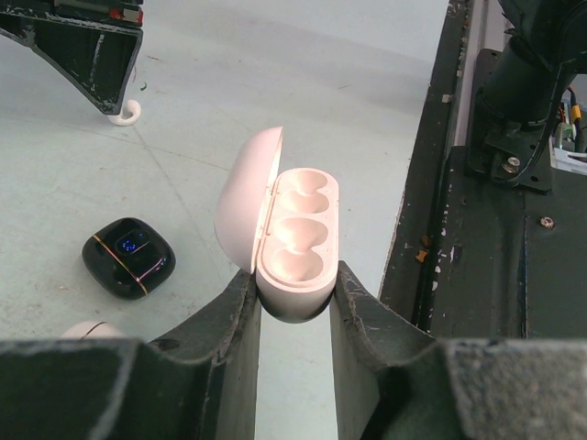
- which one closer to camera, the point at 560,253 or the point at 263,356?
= point at 263,356
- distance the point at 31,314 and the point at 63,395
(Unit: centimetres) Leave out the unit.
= 24.9
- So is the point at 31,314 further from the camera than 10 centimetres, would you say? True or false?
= true
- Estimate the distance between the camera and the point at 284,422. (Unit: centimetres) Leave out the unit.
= 21.0
